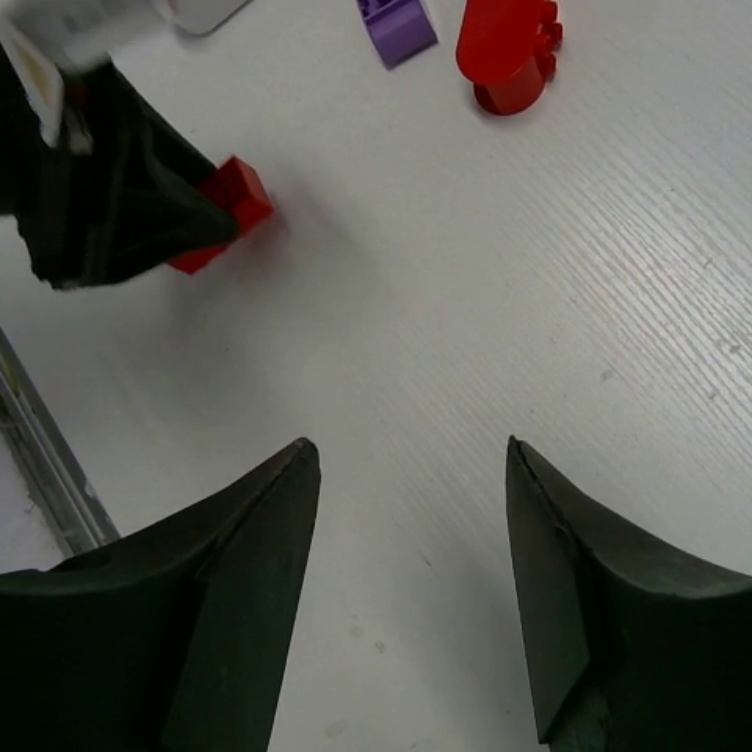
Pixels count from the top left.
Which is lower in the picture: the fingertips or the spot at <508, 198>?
the fingertips

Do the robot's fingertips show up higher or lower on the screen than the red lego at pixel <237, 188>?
lower

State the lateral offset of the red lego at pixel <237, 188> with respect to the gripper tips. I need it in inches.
left by 4.0

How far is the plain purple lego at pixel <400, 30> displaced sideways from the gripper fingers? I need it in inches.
left by 0.6

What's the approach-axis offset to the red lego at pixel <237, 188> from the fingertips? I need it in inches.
8.0

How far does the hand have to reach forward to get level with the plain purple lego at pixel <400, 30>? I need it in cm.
26.8

